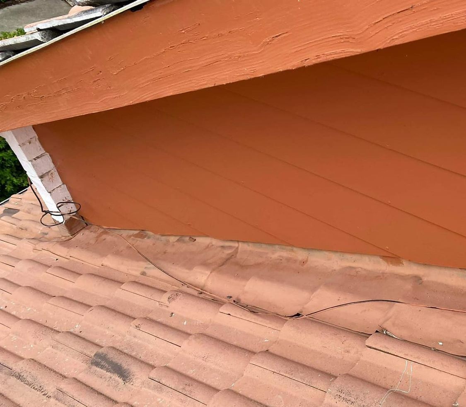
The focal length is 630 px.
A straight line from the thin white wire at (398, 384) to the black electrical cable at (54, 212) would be 2.52 m long.
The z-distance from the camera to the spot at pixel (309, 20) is 1.51 m.
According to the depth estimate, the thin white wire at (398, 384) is 1.91 m from the camera.
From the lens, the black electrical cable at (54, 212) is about 3.81 m away.
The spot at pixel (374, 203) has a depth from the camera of 2.28 m.
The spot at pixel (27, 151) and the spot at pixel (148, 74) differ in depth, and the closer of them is the spot at pixel (148, 74).
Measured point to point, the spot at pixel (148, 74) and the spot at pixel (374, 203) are 0.96 m apart.
